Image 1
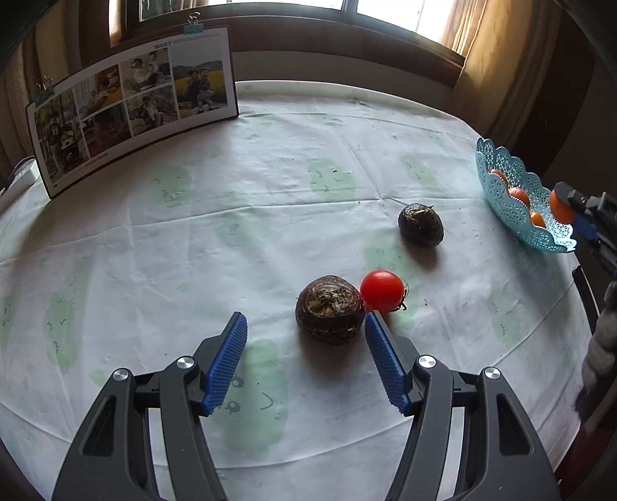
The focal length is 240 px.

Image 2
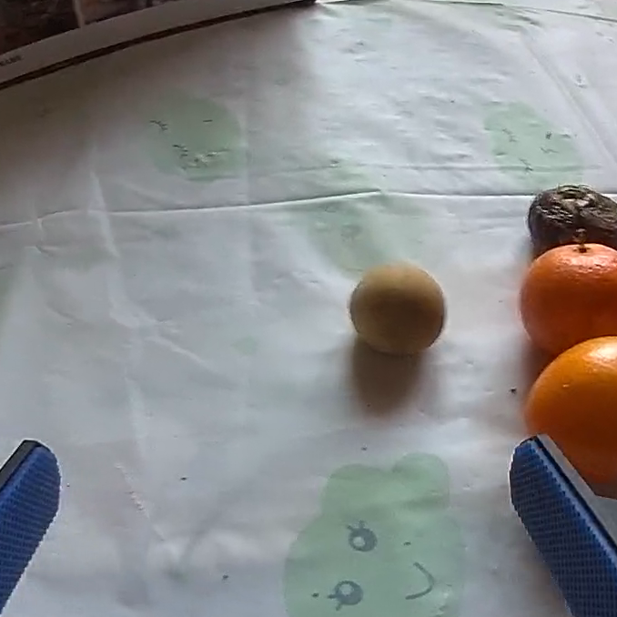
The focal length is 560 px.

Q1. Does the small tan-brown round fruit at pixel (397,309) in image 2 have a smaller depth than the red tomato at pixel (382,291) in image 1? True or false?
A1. False.

